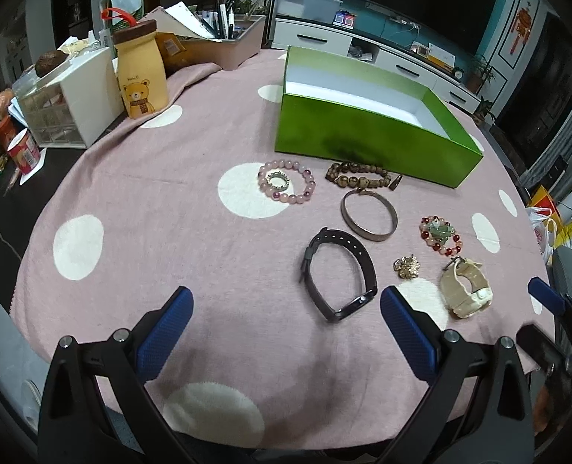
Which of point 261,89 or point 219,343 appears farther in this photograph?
point 261,89

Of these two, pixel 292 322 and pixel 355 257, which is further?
pixel 355 257

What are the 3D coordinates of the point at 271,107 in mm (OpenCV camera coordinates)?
(-21, -179, 293)

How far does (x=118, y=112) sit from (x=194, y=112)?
0.458 ft

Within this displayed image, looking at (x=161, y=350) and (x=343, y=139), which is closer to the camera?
(x=161, y=350)

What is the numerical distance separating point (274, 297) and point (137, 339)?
113 mm

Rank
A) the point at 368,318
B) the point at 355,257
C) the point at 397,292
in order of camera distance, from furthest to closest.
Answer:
1. the point at 355,257
2. the point at 368,318
3. the point at 397,292

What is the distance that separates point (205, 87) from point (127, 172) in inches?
8.15

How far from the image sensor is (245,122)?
0.876ft

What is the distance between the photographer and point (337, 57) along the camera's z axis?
29.3 cm

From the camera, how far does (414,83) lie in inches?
12.27

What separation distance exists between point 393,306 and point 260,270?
0.107 meters

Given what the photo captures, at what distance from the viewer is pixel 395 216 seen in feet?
0.725

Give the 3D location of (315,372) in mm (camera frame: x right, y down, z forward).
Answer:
(21, 102, 143)

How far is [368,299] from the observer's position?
146 millimetres

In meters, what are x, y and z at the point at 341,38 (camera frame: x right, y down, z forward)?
(0.428, -1.484, 1.251)

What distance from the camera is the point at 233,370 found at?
13.6 centimetres

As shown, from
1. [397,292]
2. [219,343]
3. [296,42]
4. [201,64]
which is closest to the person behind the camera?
[397,292]

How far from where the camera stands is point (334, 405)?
0.130m

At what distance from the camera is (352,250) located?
0.188m

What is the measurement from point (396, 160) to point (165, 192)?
25.8 cm

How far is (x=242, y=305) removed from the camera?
0.161 meters

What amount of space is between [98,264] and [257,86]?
344 millimetres
